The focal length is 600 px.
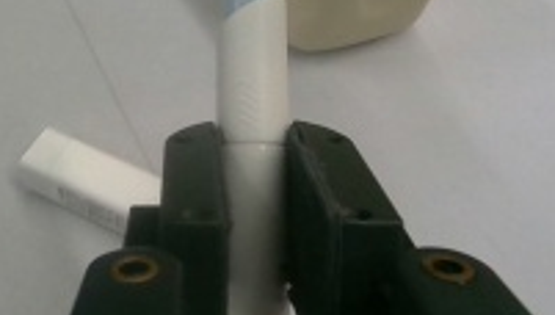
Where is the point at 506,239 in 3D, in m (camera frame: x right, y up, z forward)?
(0.089, -0.032, 0.250)

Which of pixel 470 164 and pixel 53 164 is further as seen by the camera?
pixel 470 164

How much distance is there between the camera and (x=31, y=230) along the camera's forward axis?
0.210 meters

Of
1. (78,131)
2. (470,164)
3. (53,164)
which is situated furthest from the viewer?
(470,164)

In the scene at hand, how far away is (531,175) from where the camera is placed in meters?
0.270

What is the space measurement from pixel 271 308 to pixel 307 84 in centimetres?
19.1

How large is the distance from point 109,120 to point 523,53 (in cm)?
20.6

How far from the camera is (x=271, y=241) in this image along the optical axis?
0.315ft

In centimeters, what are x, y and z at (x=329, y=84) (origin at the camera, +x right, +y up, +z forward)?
(2.3, 3.3, 27.7)

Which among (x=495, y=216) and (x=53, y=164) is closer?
(x=53, y=164)

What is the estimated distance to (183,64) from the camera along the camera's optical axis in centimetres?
26.7

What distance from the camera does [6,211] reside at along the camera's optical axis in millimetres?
212

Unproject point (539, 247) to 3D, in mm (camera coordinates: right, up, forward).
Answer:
(102, -35, 251)

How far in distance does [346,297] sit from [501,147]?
0.719 feet

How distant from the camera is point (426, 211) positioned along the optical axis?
0.817 feet

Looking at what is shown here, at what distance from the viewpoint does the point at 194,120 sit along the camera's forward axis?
25.2 cm

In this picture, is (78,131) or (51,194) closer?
(51,194)

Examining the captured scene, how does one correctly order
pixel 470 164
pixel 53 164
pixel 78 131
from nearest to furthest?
pixel 53 164 → pixel 78 131 → pixel 470 164

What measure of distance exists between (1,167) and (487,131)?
0.208 meters

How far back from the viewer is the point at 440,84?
29.0 centimetres

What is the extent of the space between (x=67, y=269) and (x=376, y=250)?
15.8 cm

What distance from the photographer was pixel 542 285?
0.241 metres

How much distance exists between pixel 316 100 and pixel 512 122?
0.090 m
